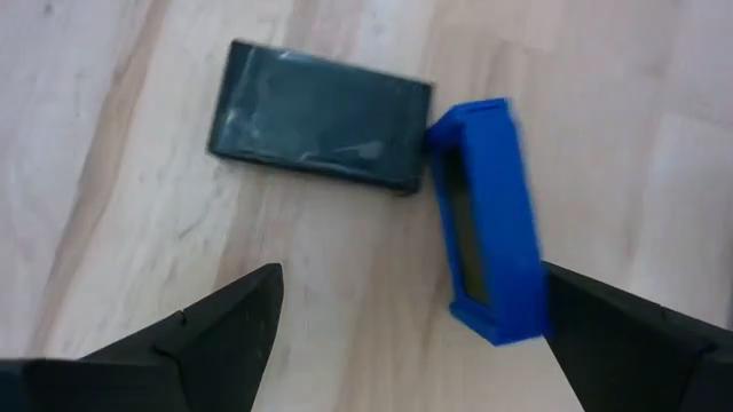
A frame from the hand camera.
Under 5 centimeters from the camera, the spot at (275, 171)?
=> no
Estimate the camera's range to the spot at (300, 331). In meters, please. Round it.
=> 0.11 meters
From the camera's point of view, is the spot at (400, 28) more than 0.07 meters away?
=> yes
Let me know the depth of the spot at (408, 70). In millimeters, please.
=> 123 millimeters
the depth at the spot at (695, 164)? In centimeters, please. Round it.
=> 13 centimeters
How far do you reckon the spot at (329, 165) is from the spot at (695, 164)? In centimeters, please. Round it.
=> 13 centimeters
